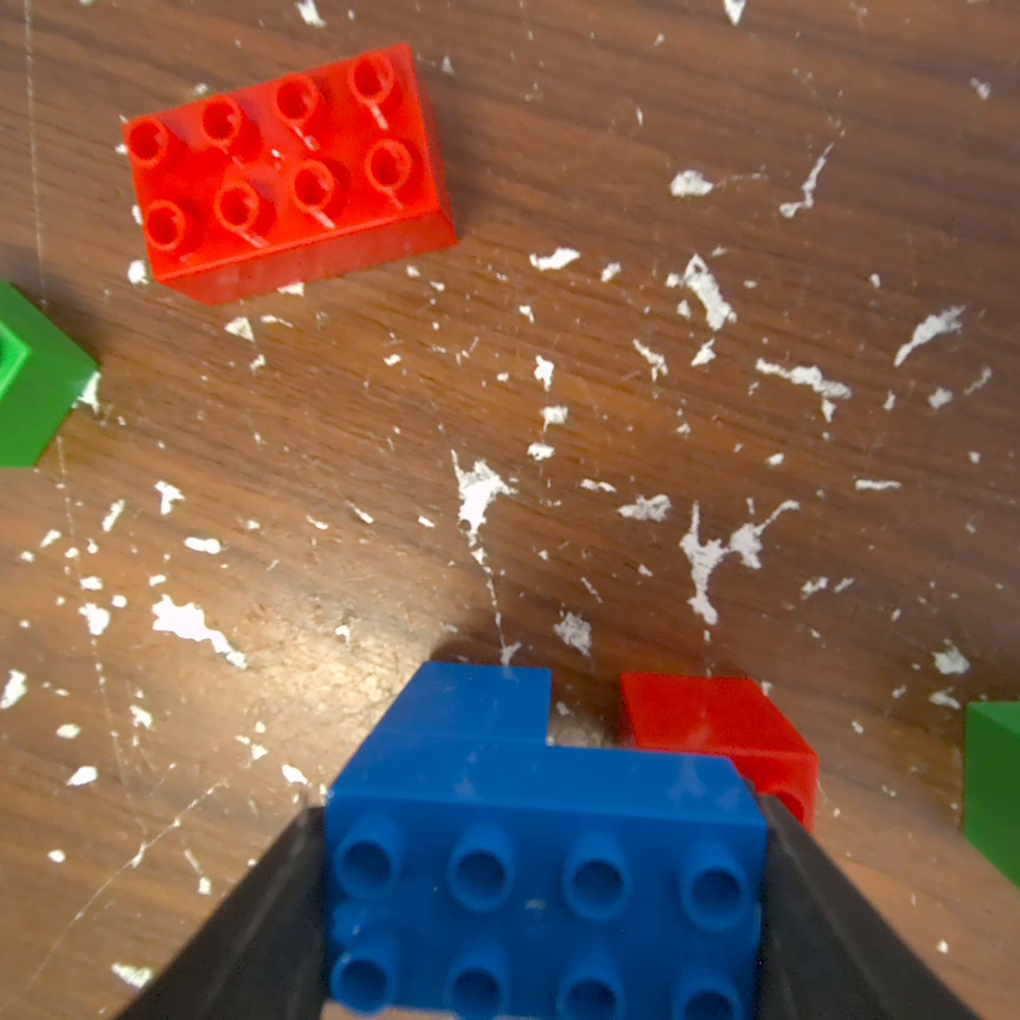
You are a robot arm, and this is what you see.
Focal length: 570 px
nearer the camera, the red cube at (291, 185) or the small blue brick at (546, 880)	the small blue brick
